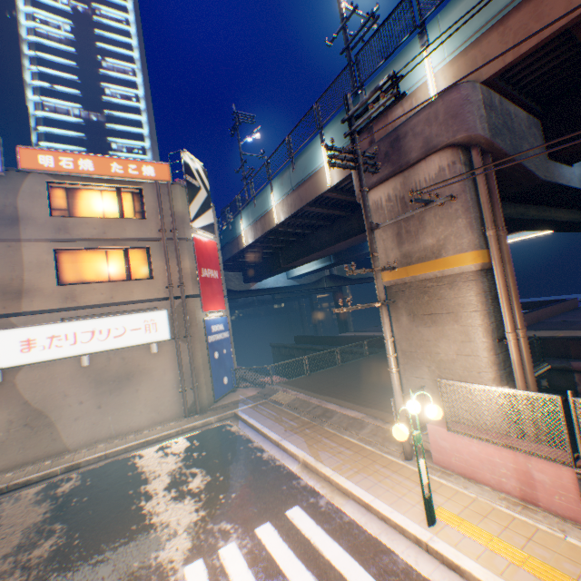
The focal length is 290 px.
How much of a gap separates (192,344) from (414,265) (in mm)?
10820

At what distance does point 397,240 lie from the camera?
9164 millimetres

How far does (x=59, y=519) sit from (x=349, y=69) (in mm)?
16878

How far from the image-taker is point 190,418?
529 inches

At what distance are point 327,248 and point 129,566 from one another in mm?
16417

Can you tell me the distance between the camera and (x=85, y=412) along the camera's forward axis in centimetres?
1217

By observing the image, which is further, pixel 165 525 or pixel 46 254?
pixel 46 254

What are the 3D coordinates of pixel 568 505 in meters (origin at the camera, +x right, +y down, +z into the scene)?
(4.79, 3.70, 5.00)

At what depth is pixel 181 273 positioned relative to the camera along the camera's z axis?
14.5m

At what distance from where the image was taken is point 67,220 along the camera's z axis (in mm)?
12711

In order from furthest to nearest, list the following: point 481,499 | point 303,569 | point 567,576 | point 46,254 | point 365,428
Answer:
point 46,254 → point 365,428 → point 481,499 → point 303,569 → point 567,576

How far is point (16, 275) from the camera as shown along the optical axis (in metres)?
11.6

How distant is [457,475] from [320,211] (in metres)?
12.6

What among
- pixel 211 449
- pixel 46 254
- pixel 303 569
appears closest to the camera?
pixel 303 569

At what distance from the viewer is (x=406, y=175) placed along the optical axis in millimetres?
8664

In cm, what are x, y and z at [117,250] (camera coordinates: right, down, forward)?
(-835, -195, 1403)

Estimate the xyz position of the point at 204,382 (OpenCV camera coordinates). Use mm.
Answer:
(-4344, 4666, 14711)

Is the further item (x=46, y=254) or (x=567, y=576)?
(x=46, y=254)

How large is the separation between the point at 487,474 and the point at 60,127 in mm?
51340

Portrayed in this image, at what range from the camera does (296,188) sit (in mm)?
15016

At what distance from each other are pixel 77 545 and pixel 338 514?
5938mm

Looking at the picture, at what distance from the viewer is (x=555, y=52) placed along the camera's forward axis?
711 cm

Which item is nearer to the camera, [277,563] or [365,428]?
[277,563]
